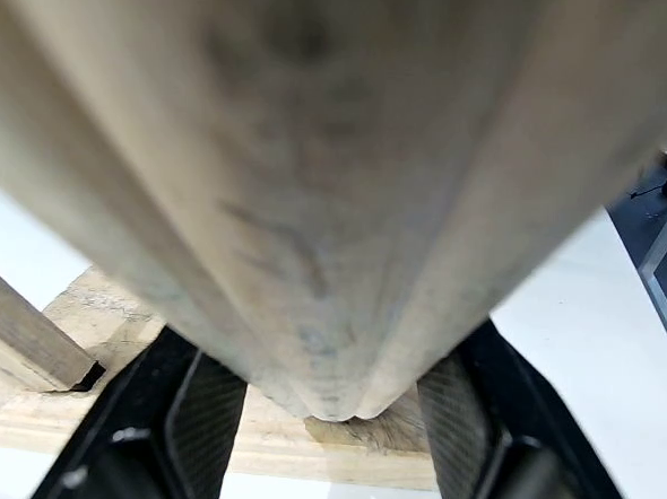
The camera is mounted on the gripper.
**the spot at pixel (374, 242) further than 0.1 m from cam
Write 1 for yes and 0 for no.**
0

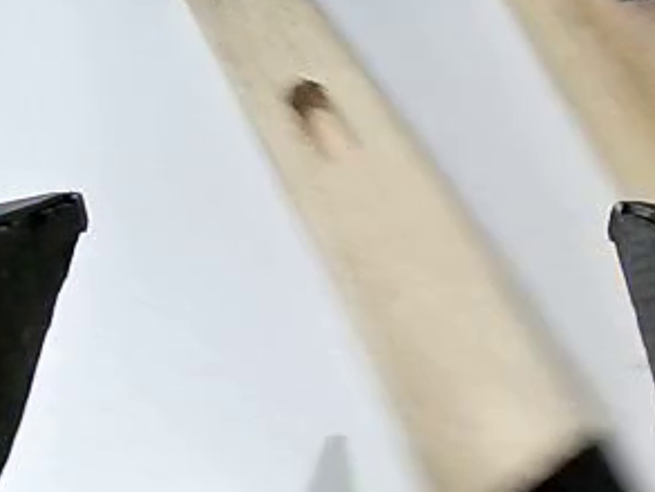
**the spot at pixel (197, 54) further than 0.33 m from cam
Write 1 for yes and 0 for no.**
0

